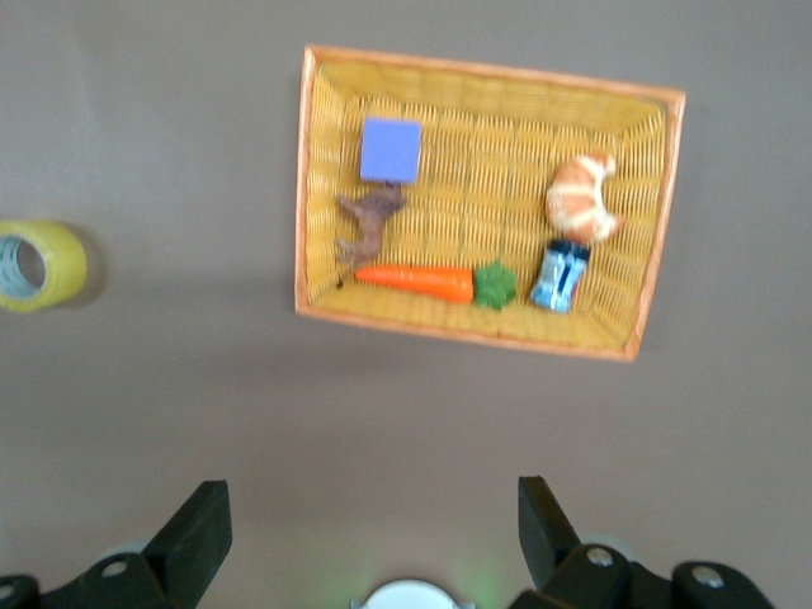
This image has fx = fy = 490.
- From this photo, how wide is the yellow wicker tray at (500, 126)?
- around 39.0 centimetres
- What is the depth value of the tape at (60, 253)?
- around 58.0 centimetres
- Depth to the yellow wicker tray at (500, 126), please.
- around 55.2 centimetres
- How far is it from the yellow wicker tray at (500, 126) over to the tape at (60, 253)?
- around 53.8 centimetres
